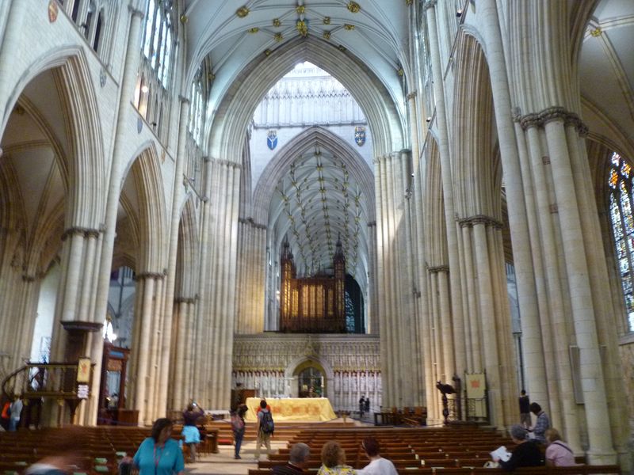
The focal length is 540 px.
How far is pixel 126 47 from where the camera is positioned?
51.1 ft

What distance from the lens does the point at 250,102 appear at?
26547 millimetres

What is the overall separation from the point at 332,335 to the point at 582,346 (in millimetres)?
21079

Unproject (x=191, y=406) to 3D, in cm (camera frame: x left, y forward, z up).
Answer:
(285, 1227, -383)

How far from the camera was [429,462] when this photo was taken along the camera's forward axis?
19.4 feet

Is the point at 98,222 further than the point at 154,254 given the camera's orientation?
No

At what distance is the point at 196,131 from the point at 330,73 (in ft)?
25.0

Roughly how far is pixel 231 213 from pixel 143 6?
10630 millimetres

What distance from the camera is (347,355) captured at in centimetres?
2820

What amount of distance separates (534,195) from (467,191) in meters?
5.01

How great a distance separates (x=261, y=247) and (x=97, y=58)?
68.1ft

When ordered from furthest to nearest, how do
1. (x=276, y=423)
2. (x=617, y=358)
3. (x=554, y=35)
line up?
(x=276, y=423), (x=554, y=35), (x=617, y=358)

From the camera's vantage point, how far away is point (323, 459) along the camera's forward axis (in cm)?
352

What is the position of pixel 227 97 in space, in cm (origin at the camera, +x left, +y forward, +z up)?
(431, 2616, 676)

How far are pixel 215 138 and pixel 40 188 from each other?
829cm

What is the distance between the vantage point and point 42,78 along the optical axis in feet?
44.2

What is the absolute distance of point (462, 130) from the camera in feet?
46.0

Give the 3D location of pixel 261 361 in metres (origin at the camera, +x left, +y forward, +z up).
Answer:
(2.88, 27.88, -6.39)

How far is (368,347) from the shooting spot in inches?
1108

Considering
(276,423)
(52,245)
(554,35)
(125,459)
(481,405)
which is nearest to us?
(125,459)

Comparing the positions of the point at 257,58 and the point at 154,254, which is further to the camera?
the point at 257,58

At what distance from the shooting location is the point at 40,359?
2678 cm

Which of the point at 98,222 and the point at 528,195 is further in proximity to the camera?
the point at 98,222
